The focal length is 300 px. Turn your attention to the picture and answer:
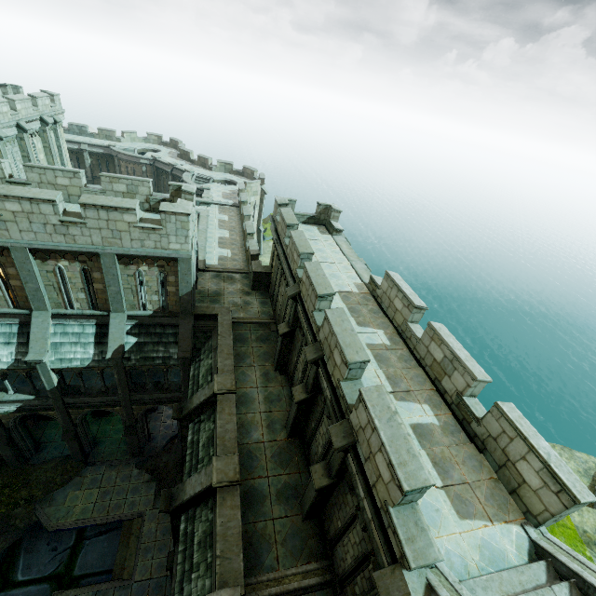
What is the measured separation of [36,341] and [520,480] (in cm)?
1868

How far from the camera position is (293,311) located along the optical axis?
12758mm

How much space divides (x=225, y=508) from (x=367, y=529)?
4.55m

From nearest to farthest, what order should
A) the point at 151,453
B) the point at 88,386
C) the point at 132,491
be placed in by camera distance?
the point at 88,386 < the point at 132,491 < the point at 151,453

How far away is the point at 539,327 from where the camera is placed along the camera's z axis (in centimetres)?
7575

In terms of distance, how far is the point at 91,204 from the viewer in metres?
11.7

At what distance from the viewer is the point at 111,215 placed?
12.2 metres

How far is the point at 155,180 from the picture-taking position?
139 ft

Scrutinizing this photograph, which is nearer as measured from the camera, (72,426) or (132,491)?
(72,426)

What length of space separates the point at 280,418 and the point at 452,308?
69054 mm

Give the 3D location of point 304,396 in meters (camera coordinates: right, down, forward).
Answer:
(0.22, 3.49, 10.59)

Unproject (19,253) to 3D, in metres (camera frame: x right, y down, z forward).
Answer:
(-11.49, -1.82, 12.28)

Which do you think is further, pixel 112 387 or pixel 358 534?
pixel 112 387

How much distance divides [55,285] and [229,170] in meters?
33.0

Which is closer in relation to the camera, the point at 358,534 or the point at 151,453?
the point at 358,534

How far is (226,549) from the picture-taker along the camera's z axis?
834 cm

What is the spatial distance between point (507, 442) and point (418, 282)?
74.0 metres

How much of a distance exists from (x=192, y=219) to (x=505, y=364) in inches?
2380

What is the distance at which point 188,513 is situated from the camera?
10.5 meters

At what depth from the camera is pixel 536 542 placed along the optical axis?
243 inches

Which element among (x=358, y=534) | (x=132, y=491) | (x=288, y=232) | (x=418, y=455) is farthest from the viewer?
(x=132, y=491)

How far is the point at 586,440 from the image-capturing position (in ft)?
159

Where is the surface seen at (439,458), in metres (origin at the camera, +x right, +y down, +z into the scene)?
(3.49, 3.98, 7.38)
